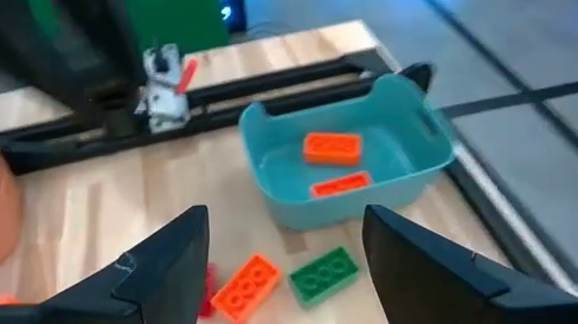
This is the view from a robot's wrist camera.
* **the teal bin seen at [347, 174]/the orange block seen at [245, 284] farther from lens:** teal bin
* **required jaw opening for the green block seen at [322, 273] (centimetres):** 3.7
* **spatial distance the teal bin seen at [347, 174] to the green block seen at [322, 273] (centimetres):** 13.7
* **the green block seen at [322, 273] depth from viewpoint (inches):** 14.5
